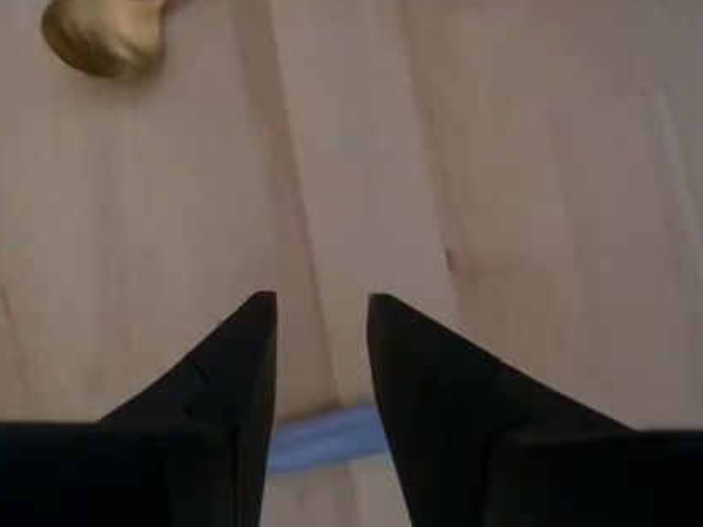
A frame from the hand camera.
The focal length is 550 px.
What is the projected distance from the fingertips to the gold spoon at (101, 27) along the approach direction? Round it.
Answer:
10 cm.
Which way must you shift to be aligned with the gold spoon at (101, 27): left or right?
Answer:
Left.
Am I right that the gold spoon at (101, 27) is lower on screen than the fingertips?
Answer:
No.
